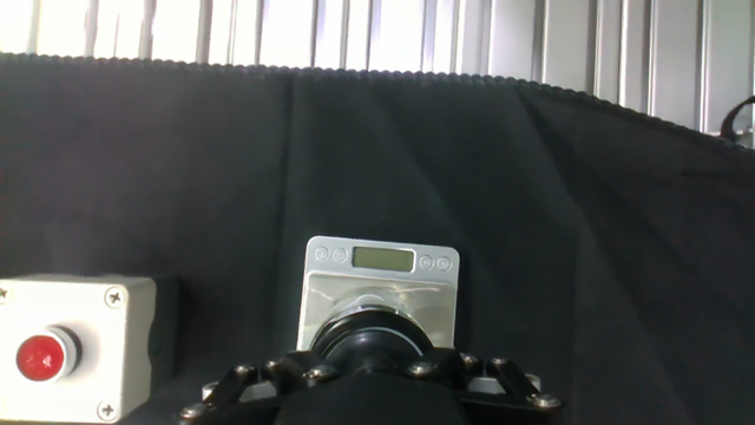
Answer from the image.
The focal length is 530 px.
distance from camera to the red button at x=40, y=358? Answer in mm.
273 mm

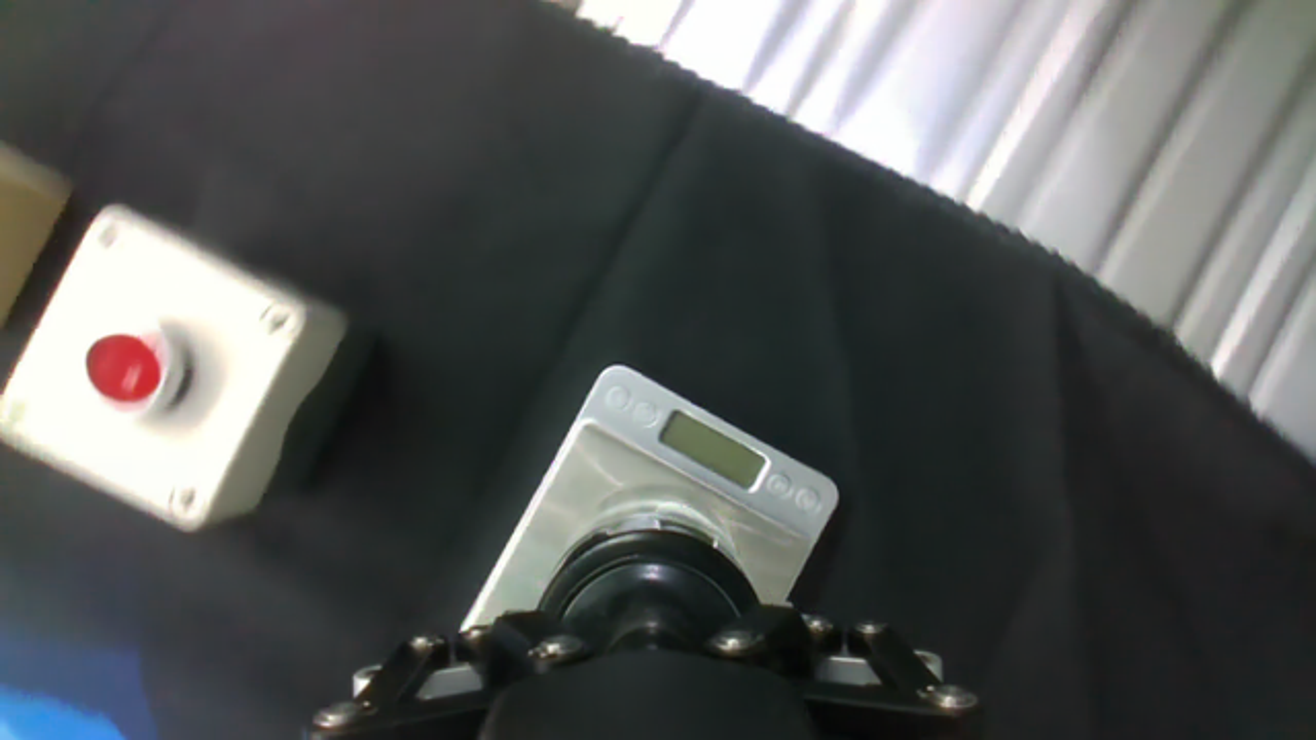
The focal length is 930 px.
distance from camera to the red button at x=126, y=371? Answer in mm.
279 mm

